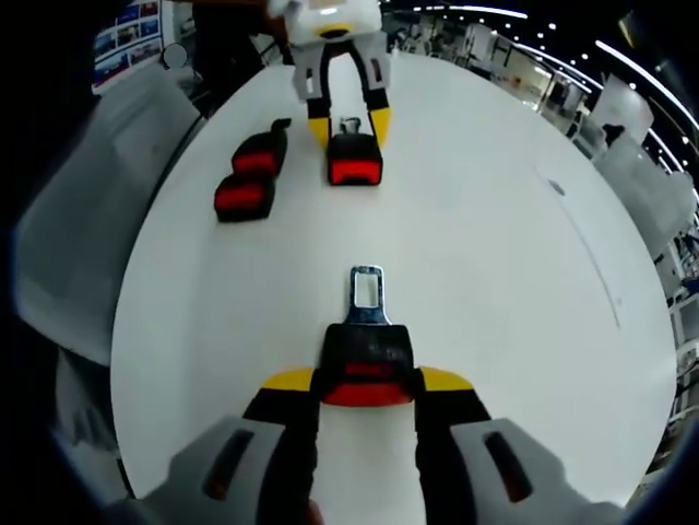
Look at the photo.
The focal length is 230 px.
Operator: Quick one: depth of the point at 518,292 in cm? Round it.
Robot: 17 cm
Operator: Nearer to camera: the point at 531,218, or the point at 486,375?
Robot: the point at 486,375
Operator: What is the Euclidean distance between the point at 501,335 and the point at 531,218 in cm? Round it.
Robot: 17 cm
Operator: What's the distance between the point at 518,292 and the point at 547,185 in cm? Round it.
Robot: 26 cm
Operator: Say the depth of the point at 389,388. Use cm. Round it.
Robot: 10 cm
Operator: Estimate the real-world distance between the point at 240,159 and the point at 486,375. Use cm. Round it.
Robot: 28 cm
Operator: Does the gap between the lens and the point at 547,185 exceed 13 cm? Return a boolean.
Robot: true
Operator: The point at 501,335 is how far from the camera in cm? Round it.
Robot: 15 cm
